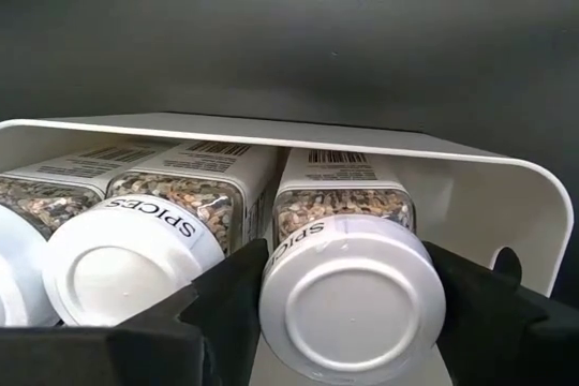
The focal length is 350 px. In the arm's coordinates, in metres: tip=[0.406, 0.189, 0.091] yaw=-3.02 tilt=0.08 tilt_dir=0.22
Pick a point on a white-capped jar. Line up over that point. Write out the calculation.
White-capped jar: at (351, 306)
Going straight down, the gripper lands at: (344, 255)
Offset right in the picture ≈ 0.002 m
Offset up in the picture ≈ 0.005 m (measured in the arm's xy plane; from this camera angle, the point appears below the landing spot)
Picture right, in the arm's axes = (cos(yaw), sin(yaw)) = (cos(-3.02), sin(-3.02)) = (-0.993, -0.121)
Picture up, in the arm's axes = (-sin(yaw), cos(yaw)) = (0.121, -0.993)
Move = offset right * picture right + offset up * picture up = 0.002 * (-0.993, -0.121) + 0.005 * (0.121, -0.993) = (-0.001, -0.005) m
Target = tip + move = (0.406, 0.189) + (-0.001, -0.005) = (0.405, 0.184) m
Length of the move = sqrt((-0.001)^2 + (-0.005)^2) = 0.005 m
Lined up before moving (within 0.02 m)? 0.005 < 0.02, so yes
